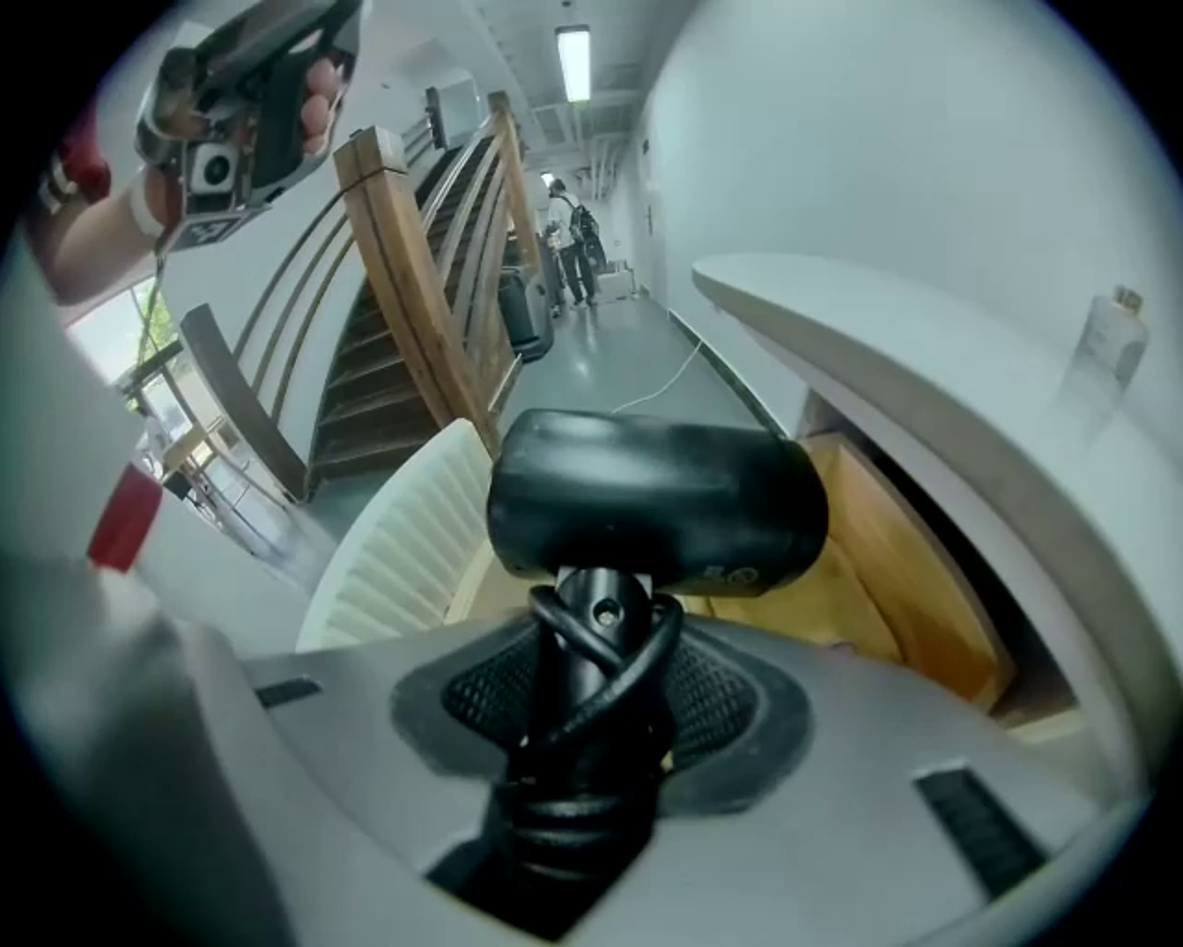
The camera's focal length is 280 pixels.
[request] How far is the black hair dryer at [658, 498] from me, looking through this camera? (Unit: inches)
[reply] 3.4
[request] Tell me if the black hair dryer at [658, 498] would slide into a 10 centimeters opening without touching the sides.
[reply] yes
